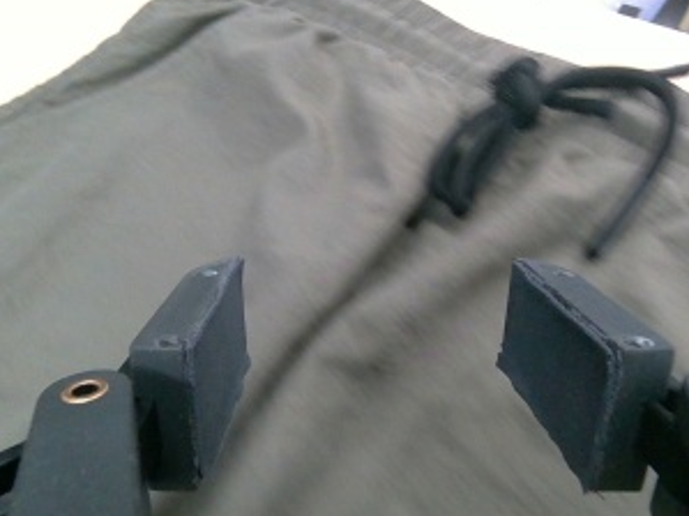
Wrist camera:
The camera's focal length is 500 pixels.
Distance of the point at (687, 268) from the lens? Roughly is fine.
18 centimetres
the depth at the black drawstring knot? Roughly is fine.
21 centimetres
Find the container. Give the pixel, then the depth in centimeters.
This photo doesn't show any container.
Compute the norm of the vector from the point at (44, 173) to the point at (625, 155). Roughly is fine.
25 centimetres
